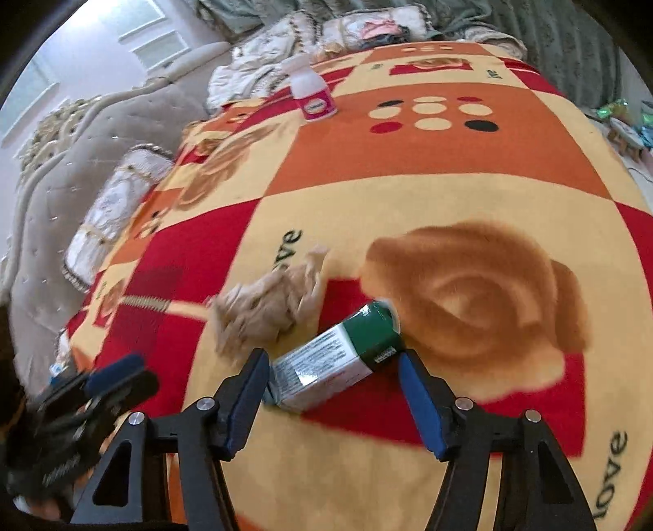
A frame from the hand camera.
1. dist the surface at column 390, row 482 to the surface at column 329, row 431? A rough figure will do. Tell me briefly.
I get 4 centimeters.
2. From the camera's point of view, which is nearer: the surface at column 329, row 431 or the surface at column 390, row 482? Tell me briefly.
Going with the surface at column 390, row 482.
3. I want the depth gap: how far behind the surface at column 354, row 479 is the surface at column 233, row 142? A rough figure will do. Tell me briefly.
Estimated 29 centimeters.
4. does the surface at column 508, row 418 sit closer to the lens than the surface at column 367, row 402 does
yes
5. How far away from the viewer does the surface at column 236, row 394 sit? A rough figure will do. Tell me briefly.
Roughly 8 centimeters from the viewpoint.
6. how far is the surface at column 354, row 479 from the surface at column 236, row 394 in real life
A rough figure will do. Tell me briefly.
They're about 7 centimeters apart.
